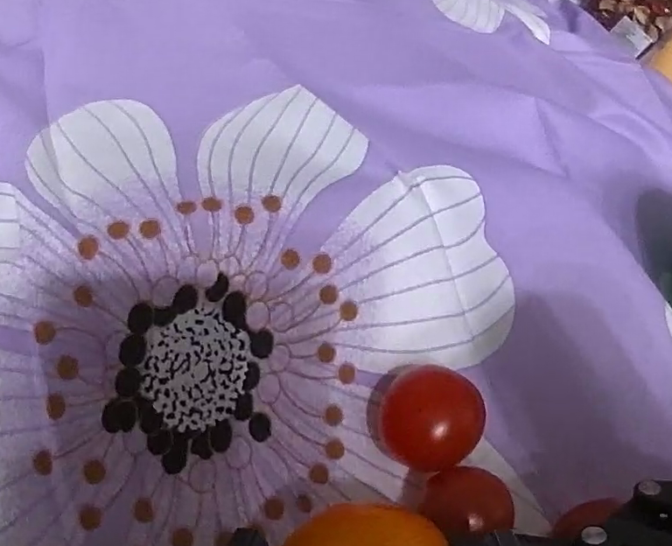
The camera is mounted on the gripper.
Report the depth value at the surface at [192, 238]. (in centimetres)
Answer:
about 14.8 centimetres
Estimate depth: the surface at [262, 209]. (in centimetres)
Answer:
about 16.1 centimetres
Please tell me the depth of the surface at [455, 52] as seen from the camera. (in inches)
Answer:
about 13.6 inches
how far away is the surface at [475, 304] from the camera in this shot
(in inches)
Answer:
about 7.4 inches
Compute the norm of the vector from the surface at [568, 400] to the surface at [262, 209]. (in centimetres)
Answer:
about 12.7 centimetres
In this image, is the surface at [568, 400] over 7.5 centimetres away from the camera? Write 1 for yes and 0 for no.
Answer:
1
